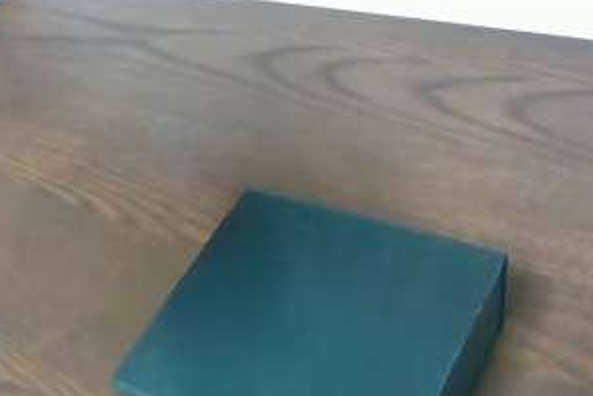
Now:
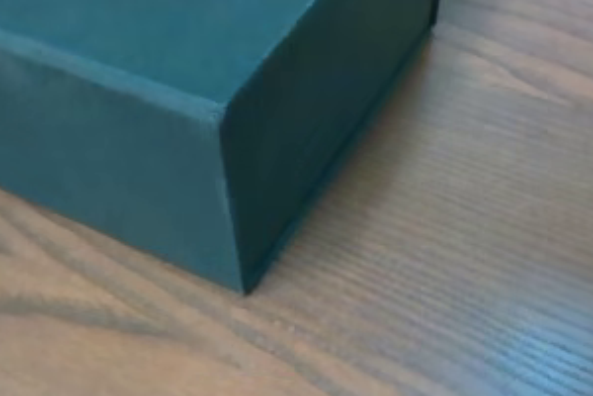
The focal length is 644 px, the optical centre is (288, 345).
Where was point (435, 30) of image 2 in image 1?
[504, 329]
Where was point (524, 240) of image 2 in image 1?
out of view
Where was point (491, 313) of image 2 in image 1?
out of view
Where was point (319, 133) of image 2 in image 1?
out of view
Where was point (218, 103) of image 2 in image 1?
out of view
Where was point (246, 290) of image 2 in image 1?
out of view
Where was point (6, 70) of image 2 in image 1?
out of view
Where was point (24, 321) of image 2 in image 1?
out of view
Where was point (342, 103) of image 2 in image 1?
out of view
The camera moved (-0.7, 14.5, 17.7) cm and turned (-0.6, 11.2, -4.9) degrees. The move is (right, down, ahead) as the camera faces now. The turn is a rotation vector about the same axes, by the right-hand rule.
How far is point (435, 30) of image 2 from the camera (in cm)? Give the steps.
Match in image 1: (504, 329)
Lens distortion: small
Without the rotation = (504, 329) rotated by (0.6, -11.2, 4.9) degrees = (372, 336)
Shift in y = 336 - 30 = 306 px
Pixels from centre = 336 - 345 = -9 px
Depth = (focal length × move down - pixels from centre × move ahead) / shift = (644 × 14.5 - (-9) × 17.7) / 306 = (9338 - (-159.3)) / 306 = 9497.3 / 306 = 31.0 cm
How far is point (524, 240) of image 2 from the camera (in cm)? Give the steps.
Match in image 1: out of view, so can't triangulate
Estimated depth ≈ 24.2 cm
